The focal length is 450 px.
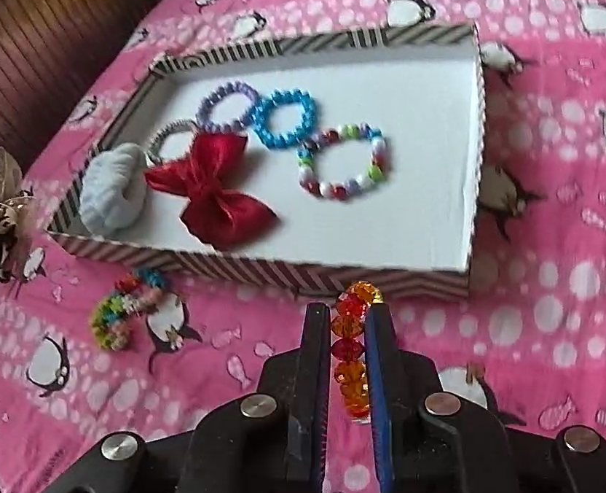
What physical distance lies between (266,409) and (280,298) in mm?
203

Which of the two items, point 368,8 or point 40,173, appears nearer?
point 368,8

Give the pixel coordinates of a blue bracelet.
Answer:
[286,119]

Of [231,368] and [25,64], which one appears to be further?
[25,64]

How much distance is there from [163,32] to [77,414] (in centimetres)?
47.7

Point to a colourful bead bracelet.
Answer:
(126, 306)

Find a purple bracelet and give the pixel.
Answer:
(228, 104)

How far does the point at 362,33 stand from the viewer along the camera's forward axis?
0.352 metres

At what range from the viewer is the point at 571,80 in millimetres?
293

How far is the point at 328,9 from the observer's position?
1.430ft

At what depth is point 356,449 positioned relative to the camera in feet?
0.698

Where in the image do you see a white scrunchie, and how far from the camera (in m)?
(111,188), 0.327 m

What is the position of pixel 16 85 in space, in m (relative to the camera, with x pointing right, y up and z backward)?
(-0.441, 0.228, -0.548)

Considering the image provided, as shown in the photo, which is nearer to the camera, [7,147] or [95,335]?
[95,335]

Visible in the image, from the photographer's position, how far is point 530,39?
1.074 ft

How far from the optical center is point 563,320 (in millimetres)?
210

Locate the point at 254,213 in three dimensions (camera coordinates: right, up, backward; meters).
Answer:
(-0.033, 0.022, -0.303)

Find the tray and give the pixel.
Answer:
(472, 152)

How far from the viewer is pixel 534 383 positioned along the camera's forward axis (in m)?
0.198

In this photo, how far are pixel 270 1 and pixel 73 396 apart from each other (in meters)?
0.470

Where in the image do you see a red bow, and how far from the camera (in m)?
(217,188), 0.322 m

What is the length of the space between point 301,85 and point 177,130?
0.416 feet

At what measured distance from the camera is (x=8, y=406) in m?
0.296
